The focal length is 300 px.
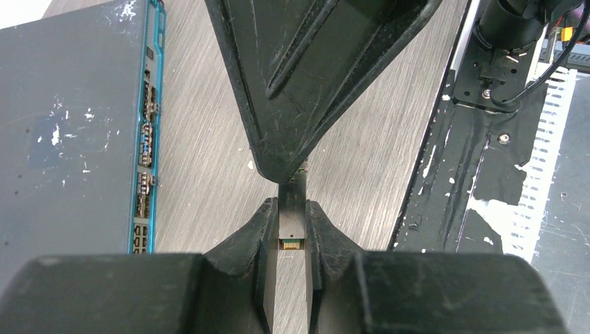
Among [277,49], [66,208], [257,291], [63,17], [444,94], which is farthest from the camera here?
[63,17]

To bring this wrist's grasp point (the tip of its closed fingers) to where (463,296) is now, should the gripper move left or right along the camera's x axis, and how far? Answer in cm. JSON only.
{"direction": "right", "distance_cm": 2.0}

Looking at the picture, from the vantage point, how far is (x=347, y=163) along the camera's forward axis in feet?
1.194

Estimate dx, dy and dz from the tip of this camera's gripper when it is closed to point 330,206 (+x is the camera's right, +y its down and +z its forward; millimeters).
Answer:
(45, 26, 206)

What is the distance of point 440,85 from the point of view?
36.4cm

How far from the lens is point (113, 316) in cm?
3.0

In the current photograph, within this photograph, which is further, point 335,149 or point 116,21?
point 116,21

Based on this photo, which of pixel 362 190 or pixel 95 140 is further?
pixel 95 140

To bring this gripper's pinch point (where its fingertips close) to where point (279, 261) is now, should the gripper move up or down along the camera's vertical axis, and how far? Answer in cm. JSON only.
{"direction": "down", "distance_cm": 9.1}

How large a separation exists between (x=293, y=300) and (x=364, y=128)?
219 millimetres

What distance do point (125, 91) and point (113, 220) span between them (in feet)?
0.578

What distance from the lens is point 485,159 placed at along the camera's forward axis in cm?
32.9

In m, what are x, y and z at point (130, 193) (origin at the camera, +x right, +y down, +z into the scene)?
(-0.203, 0.030, 0.370)

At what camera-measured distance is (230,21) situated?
0.085 metres

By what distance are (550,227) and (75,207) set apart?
1.790ft

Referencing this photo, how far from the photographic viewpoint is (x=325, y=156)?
14.63 inches

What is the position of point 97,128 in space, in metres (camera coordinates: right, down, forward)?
(-0.268, -0.055, 0.405)

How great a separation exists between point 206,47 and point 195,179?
20.5 centimetres

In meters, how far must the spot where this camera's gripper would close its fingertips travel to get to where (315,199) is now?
0.214

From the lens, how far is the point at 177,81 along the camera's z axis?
1.477 ft

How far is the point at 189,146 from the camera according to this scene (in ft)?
1.369

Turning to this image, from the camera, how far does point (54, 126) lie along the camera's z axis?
0.423 meters

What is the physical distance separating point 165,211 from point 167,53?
24.8cm

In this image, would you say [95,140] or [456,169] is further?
[95,140]

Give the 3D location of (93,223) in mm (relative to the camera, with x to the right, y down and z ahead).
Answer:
(-249, 68, 369)

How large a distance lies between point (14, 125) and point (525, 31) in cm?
67.5

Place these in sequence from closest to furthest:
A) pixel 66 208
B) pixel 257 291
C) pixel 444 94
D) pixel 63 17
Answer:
pixel 257 291 < pixel 444 94 < pixel 66 208 < pixel 63 17
